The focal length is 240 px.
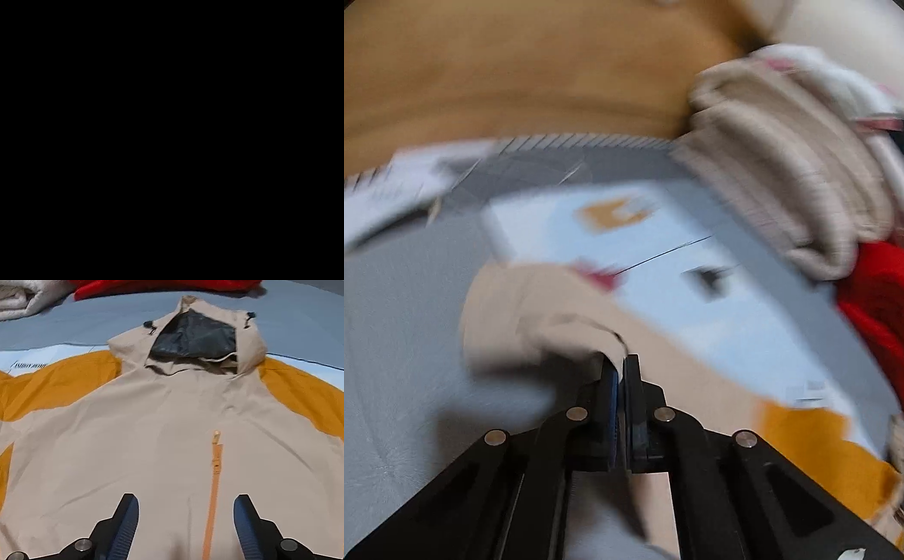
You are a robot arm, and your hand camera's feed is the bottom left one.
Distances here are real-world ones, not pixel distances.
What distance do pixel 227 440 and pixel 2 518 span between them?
313mm

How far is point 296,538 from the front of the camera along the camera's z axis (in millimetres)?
202

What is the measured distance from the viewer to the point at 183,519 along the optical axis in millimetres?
230

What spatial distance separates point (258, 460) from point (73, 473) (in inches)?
8.85

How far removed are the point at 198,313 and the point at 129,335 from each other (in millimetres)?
168

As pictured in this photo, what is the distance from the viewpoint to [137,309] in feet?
1.798

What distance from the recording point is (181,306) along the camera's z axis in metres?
0.492

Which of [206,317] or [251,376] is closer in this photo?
[251,376]

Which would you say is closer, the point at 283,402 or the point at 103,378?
the point at 283,402

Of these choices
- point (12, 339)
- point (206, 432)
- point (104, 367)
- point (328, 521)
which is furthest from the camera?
point (12, 339)

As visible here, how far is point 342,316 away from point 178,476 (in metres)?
0.653

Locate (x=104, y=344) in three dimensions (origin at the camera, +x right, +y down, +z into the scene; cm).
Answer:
(-14.1, -15.8, 46.5)

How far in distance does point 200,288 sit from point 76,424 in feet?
1.647

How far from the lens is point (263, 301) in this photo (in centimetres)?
54.9

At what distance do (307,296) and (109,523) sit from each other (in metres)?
0.795

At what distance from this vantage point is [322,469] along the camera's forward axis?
0.246 meters

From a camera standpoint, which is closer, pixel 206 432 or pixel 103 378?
pixel 206 432

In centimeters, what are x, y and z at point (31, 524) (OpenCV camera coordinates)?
(-17.2, 12.1, 23.0)

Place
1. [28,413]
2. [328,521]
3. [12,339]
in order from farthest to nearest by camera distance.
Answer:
[12,339]
[28,413]
[328,521]

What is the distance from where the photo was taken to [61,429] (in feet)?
0.993

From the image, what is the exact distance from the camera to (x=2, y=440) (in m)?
0.290

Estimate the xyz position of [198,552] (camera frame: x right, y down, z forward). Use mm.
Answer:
(25, 131, 207)

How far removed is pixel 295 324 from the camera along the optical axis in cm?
47.0
